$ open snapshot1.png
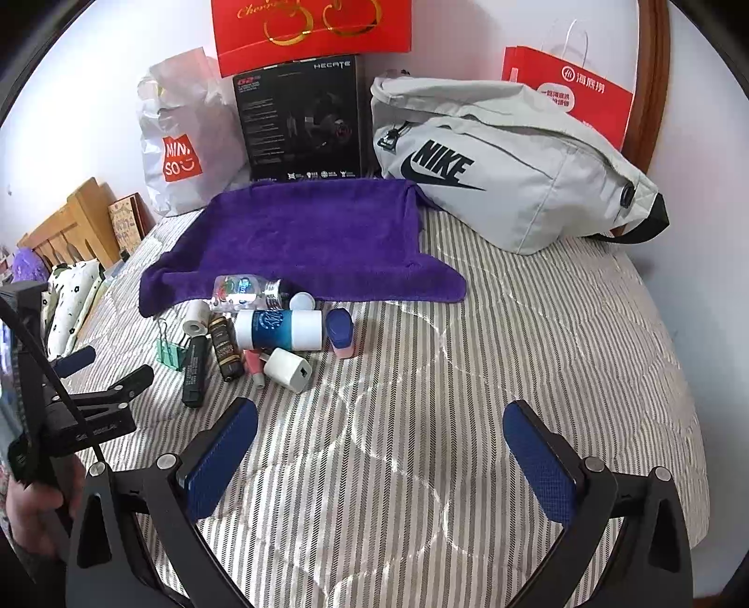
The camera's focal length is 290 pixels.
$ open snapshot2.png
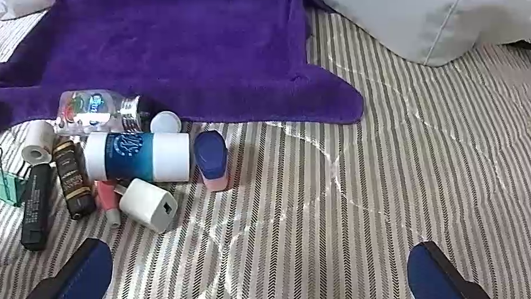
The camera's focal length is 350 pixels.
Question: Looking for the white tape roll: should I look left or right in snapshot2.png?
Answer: left

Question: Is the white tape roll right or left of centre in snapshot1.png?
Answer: left

